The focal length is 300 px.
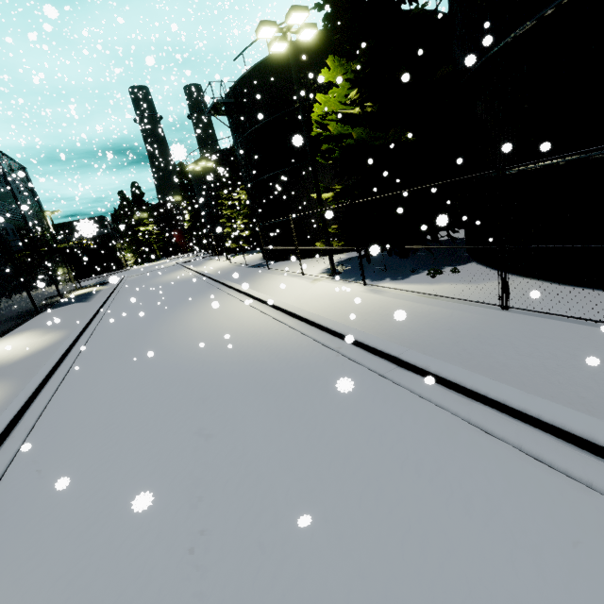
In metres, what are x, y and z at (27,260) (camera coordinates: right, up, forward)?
(-24.40, 3.65, 26.88)

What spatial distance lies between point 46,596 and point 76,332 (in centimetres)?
1328

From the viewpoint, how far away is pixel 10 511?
4473 mm

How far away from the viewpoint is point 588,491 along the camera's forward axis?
3006mm

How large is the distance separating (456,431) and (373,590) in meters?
2.18

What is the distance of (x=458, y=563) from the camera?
2674 millimetres

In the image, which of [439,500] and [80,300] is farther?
[80,300]

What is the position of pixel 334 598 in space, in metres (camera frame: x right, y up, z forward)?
(0.28, -2.58, 2.63)

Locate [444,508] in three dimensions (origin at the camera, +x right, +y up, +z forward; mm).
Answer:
(1482, -2151, 3150)

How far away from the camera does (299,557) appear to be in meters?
3.01

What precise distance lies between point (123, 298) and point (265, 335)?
19190 mm

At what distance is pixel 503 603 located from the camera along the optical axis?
2.36 metres

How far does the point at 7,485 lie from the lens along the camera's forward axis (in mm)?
5055

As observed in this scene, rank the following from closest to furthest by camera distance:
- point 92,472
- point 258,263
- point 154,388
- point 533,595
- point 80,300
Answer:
point 533,595 → point 92,472 → point 154,388 → point 258,263 → point 80,300

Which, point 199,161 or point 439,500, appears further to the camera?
point 199,161

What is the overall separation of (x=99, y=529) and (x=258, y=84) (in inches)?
877

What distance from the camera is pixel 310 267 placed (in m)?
17.8

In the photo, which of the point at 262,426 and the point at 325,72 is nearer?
the point at 262,426

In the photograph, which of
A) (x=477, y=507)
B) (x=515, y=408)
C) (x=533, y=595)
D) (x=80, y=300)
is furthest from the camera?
(x=80, y=300)

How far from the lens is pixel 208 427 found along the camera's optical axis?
537 cm

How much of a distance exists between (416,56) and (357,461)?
40.4 feet

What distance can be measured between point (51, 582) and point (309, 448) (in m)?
3.17

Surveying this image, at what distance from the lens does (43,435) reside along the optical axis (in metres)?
6.35
